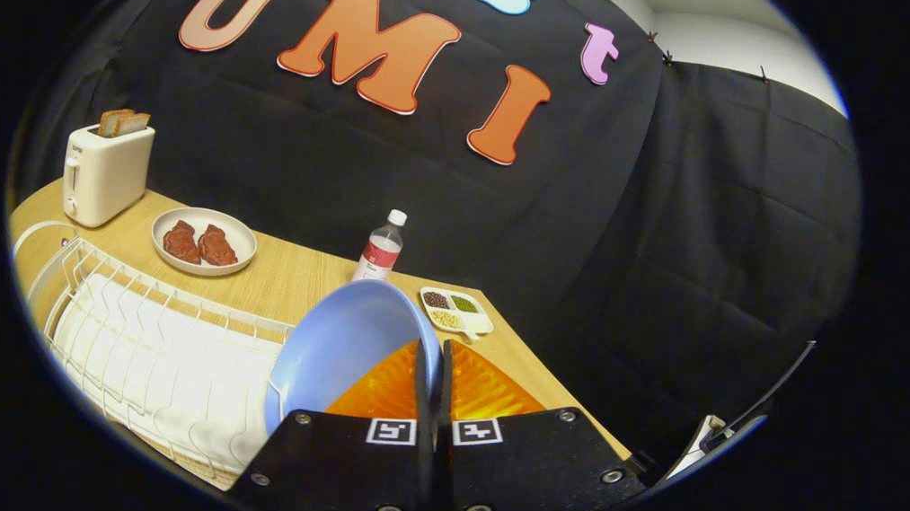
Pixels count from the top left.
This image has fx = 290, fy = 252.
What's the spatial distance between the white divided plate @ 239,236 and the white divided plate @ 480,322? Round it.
Approx. 52 centimeters.

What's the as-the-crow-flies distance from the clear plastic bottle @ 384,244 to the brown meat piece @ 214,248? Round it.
Approx. 30 centimeters.

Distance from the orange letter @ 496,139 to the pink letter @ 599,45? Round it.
Approx. 56 centimeters.

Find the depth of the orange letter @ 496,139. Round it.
Approx. 70 centimeters.

